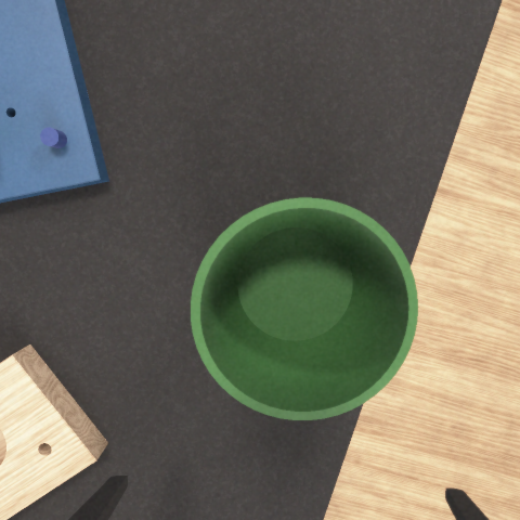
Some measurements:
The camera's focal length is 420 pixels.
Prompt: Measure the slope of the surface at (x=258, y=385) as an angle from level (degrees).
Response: 87 deg

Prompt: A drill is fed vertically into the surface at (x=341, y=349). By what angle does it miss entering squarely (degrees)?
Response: 74 deg

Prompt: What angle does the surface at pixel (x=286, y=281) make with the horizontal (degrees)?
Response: 0 deg

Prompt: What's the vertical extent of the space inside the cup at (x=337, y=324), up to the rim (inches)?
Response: 2.1 inches

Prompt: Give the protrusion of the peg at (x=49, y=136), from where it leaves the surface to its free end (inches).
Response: 0.3 inches

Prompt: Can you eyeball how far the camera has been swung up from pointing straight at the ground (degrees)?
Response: 8 deg

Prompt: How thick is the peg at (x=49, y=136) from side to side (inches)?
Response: 0.3 inches

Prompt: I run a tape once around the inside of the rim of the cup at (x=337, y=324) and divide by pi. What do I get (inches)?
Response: 3.0 inches

